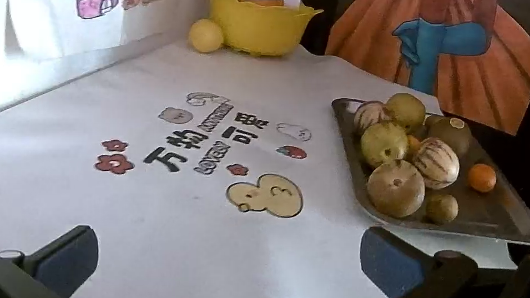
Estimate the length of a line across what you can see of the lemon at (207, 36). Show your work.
True span ≈ 5.8 cm
Edges: (188, 36), (223, 36)
Apparent span = 223 − 188 = 35 px
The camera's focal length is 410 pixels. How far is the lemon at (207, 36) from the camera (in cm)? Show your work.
Distance = focal length × true span ÷ apparent span = 410 × 5.8 ÷ 35 = 67.9 cm
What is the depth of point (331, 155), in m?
0.424
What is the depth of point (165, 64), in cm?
58.5
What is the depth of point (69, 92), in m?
0.424
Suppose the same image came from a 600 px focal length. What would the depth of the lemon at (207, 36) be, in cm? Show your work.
Distance = focal length × true span ÷ apparent span = 600 × 5.8 ÷ 35 = 99.4 cm
